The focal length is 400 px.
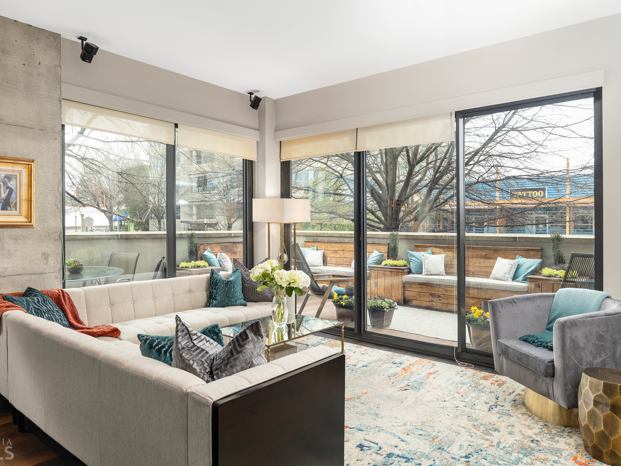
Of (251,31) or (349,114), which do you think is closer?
(251,31)

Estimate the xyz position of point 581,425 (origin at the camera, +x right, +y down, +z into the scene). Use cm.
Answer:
(150, 107, 226)

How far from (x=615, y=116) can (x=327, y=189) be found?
2704mm

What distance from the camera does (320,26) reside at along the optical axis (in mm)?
3143

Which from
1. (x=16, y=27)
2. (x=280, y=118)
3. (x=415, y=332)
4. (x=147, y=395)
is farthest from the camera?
(x=280, y=118)

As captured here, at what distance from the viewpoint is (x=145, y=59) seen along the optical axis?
3.83 meters

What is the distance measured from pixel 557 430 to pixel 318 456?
5.60 ft

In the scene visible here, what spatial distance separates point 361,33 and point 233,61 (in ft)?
4.27

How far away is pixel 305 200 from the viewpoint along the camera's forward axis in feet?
14.3

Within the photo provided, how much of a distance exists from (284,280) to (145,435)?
1698 millimetres

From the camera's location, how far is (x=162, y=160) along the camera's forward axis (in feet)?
13.8

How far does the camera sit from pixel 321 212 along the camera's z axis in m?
4.78

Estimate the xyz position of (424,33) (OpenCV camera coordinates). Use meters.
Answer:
(0.92, -1.61, 3.26)

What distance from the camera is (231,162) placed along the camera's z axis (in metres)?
4.95

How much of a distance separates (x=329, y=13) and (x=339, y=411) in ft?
8.72

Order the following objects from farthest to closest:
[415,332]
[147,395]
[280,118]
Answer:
[280,118] → [415,332] → [147,395]

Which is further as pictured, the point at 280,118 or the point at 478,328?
the point at 280,118

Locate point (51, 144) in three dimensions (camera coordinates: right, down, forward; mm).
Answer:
(-2158, -737, 3317)

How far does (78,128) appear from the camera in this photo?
3.56 meters

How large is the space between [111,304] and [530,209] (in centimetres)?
368

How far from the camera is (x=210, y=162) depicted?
4.69 metres

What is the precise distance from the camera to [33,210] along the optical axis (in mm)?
3189
